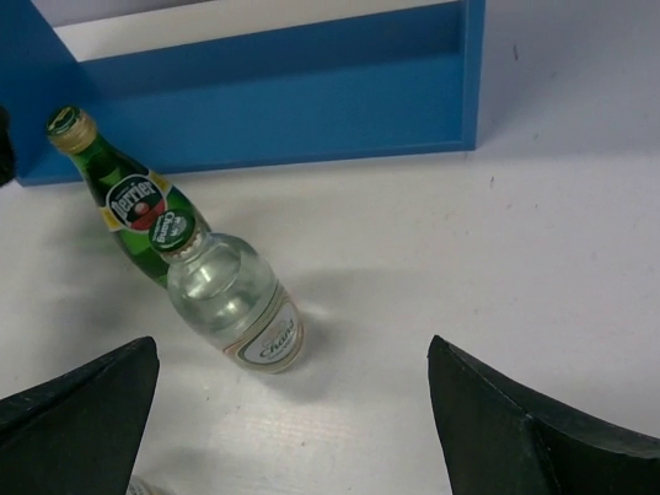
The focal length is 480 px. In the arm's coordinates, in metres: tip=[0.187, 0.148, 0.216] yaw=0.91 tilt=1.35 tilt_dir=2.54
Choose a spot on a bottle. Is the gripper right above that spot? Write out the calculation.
Bottle: at (225, 289)
Spot straight below the gripper: (382, 455)
Gap right in the image ≈ -0.069 m
Gap up in the image ≈ 0.076 m
Image right, in the arm's axes = (cos(yaw), sin(yaw)) = (cos(0.91), sin(0.91)) = (0.614, 0.790)
Image up, in the arm's axes = (-sin(yaw), cos(yaw)) = (-0.790, 0.614)
Move = gap right × image right + gap up × image up = -0.069 × (0.614, 0.790) + 0.076 × (-0.790, 0.614) = (-0.102, -0.008) m
Target = tip + move = (0.187, 0.148) + (-0.102, -0.008) = (0.085, 0.140) m
Length of the move = √((-0.102)² + (-0.008)²) = 0.102 m
Lined up (within 0.02 m)? 0.102 ≥ 0.02, so no
